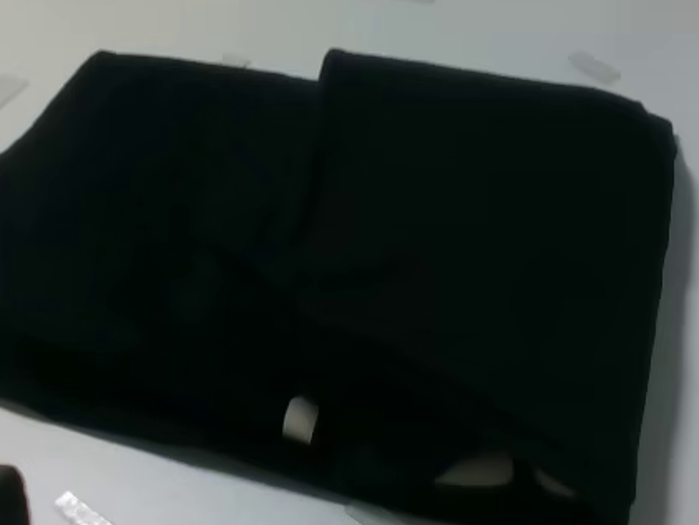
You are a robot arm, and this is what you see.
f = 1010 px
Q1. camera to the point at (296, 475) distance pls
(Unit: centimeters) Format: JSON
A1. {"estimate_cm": 42.2}

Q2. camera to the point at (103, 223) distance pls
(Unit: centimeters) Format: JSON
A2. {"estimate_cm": 47.6}

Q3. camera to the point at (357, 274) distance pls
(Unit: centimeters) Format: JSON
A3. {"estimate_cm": 43.3}

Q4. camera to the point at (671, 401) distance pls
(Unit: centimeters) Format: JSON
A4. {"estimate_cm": 42.5}

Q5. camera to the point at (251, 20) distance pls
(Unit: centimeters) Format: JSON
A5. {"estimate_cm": 62.8}

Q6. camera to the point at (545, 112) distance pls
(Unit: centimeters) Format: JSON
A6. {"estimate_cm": 48.8}

